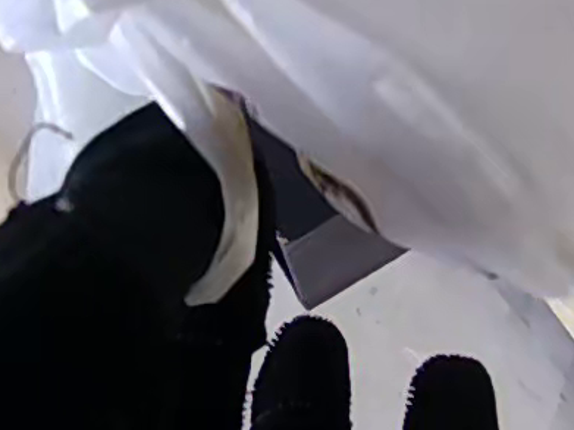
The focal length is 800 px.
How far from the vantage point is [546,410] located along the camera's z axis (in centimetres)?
58.5

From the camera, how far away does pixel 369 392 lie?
58.5 centimetres

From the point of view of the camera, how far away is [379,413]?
58.0 cm

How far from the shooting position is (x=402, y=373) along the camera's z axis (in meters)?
0.591
